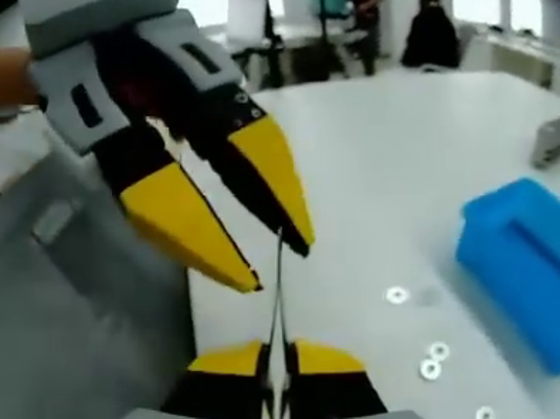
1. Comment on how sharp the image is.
The image is somewhat blurry and low in detail, especially in the background.
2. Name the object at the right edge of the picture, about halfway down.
A blue plastic container
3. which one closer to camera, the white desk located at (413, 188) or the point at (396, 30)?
the white desk located at (413, 188)
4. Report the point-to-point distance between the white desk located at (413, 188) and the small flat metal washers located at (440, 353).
20.5 centimetres
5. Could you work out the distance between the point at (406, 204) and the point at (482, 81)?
73.4 centimetres
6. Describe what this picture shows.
Yellow-tipped gripper fingers hold a thin, pointed metal tool over a white table with scattered small washers and a blue container, while another yellow-tipped gripper reaches in from the upper left.
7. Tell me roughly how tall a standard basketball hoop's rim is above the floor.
A standard basketball rim is about 3.05 metres (10 feet) above the floor.
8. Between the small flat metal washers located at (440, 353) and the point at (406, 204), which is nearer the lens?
the small flat metal washers located at (440, 353)
